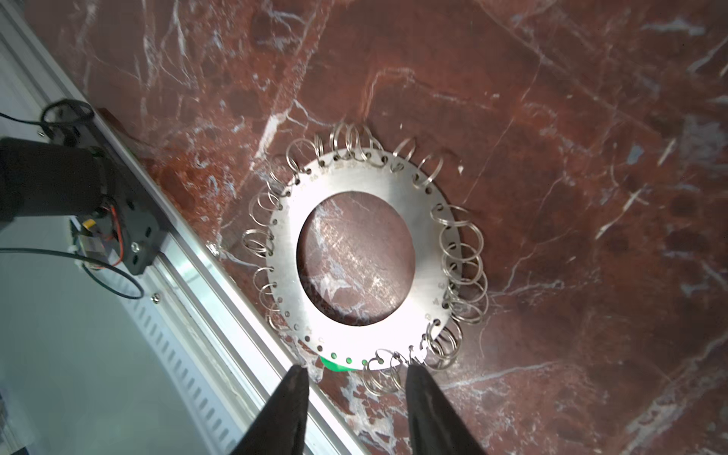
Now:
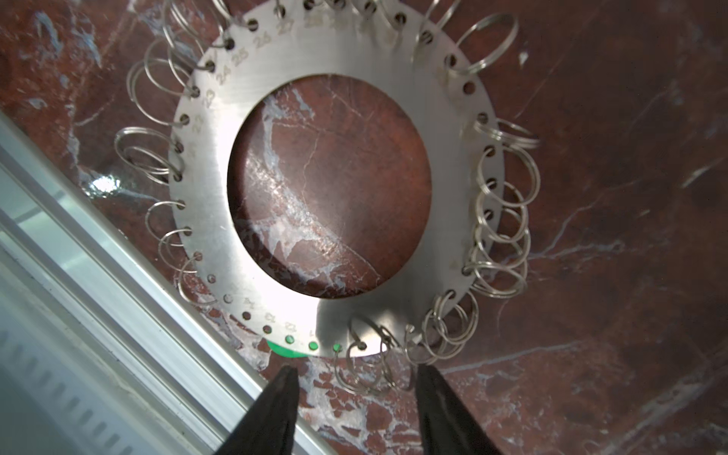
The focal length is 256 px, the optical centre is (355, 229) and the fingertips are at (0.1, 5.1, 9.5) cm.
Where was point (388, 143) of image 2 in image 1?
[386, 225]
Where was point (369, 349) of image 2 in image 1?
[385, 364]
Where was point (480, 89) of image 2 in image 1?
[435, 190]
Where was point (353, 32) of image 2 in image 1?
[360, 168]
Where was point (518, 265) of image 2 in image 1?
[478, 300]
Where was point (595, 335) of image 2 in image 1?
[561, 357]
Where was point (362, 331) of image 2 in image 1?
[379, 349]
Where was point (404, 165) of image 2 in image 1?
[397, 238]
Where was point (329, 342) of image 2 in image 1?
[359, 358]
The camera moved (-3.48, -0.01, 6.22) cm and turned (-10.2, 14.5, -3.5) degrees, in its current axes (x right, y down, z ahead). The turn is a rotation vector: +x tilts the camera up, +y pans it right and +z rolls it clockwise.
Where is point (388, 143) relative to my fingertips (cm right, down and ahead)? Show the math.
Match in image 1: (386, 225)
Lens distortion: small
Without the rotation = (386, 225) rotated by (10.2, -14.5, 3.5) degrees = (322, 178)
Shift in x = 322 - 388 = -66 px
Pixels from centre = 322 - 355 = -33 px
Depth = (focal length × move right - pixels from centre × move ahead) / shift = (256 × (-3.48) - (-33) × 6.22) / (-66) = (-890.88 - (-205.26)) / (-66) = -685.62 / (-66) = 10.4 cm
Right of the camera ≈ 1.3 cm
Down from the camera ≈ -3.2 cm
From the fingertips = (right, down, depth) - fingertips = (1.3, -3.2, 10.4) - (0.1, 5.1, 9.5) = (1.2, -8.3, 0.9) cm
Between the fingers? no
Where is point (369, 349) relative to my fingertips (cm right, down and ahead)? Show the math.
Match in image 1: (385, 364)
Lens distortion: small
Without the rotation = (385, 364) rotated by (10.2, -14.5, 3.5) degrees = (313, 310)
Shift in x = 313 - 369 = -56 px
Pixels from centre = 313 - 355 = -42 px
Depth = (focal length × move right - pixels from centre × move ahead) / shift = (256 × (-3.48) - (-42) × 6.22) / (-56) = (-890.88 - (-261.24)) / (-56) = -629.64 / (-56) = 11.2 cm
Right of the camera ≈ 0.6 cm
Down from the camera ≈ 4.9 cm
From the fingertips = (right, down, depth) - fingertips = (0.6, 4.9, 11.2) - (0.1, 5.1, 9.5) = (0.5, -0.2, 1.7) cm
Between the fingers? no
